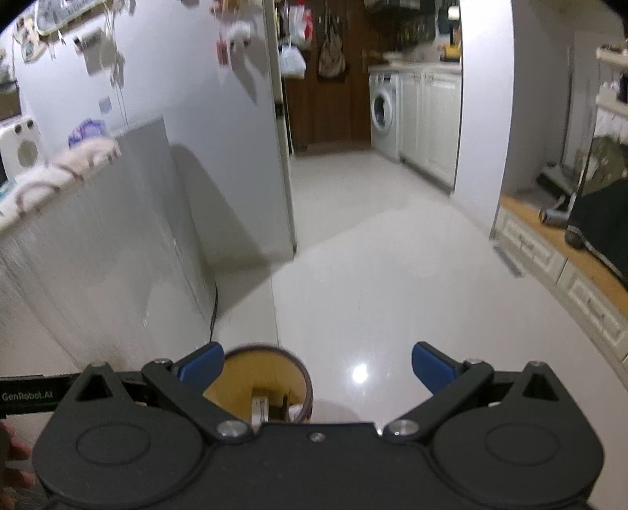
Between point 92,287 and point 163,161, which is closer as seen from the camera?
point 92,287

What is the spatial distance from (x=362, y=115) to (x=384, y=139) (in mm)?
598

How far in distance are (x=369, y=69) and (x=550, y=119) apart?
202.8 cm

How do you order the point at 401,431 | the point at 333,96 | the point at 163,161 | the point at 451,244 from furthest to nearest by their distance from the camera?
the point at 333,96 > the point at 451,244 > the point at 163,161 > the point at 401,431

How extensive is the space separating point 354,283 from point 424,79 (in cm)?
158.5

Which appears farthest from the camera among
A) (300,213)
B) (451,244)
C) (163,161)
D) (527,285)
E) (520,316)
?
(300,213)

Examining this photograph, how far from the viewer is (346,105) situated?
2805 millimetres

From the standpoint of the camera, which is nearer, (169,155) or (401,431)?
(401,431)

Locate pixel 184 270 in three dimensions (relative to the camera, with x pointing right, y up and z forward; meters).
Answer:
(-0.428, 0.007, 0.851)

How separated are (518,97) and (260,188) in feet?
4.167

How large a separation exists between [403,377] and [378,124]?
2486 mm

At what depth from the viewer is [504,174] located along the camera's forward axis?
118.7cm

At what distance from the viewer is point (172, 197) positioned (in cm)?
83.9

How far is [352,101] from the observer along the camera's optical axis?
2.790 meters

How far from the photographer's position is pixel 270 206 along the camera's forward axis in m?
1.193

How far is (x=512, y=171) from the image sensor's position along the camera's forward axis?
1.178m

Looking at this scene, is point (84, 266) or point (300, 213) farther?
point (300, 213)

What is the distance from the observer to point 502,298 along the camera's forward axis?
1.045 metres

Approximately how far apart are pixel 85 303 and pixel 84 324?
0.035m

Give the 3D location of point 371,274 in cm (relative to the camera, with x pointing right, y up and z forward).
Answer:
(21.9, -0.9, 123.6)

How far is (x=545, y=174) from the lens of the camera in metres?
1.139

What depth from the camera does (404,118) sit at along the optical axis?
2.100m

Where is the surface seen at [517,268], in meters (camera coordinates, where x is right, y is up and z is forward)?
(0.949, 0.019, 1.178)
